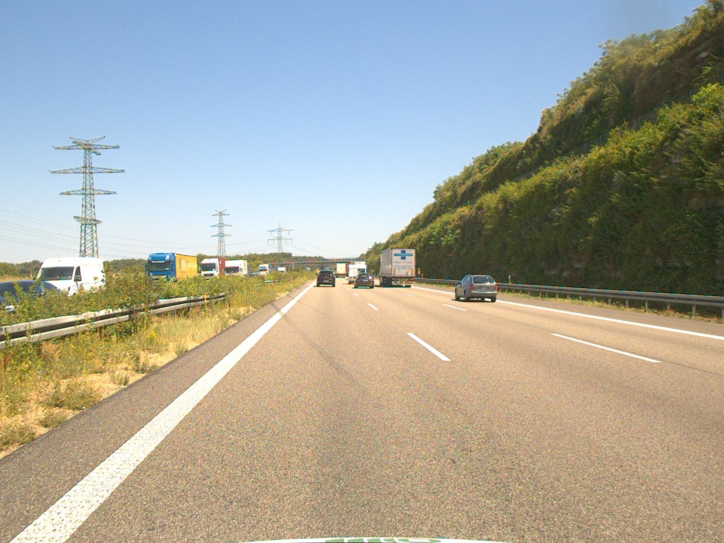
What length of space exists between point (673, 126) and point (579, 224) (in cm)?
1074

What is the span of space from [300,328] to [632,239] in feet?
85.2

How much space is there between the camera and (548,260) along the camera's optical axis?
179 ft

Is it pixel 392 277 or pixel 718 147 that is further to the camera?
pixel 392 277

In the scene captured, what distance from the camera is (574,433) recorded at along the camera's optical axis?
23.1 ft

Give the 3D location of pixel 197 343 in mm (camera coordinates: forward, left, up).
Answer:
(15808, 3586, -1495)

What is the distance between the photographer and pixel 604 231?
43127 mm

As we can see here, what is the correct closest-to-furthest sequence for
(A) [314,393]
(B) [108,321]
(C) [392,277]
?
(A) [314,393] → (B) [108,321] → (C) [392,277]

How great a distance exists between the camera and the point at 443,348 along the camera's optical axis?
49.3ft

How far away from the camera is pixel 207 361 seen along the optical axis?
12452 mm

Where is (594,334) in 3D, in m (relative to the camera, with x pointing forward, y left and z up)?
(18.77, -5.92, -1.53)

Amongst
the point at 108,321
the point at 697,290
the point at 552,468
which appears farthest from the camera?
the point at 697,290

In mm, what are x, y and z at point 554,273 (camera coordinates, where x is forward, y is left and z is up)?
(52581, -13734, -109)

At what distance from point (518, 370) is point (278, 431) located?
563 centimetres

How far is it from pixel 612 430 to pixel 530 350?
7.54 meters

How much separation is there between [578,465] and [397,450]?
1506mm

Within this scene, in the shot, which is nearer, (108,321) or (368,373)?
(368,373)

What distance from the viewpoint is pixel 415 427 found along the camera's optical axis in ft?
24.2

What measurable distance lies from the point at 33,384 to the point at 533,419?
5.88m

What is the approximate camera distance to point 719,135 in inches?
1263

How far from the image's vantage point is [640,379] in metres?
10.7

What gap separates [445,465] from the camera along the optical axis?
5.87 metres

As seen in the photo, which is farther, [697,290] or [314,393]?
[697,290]
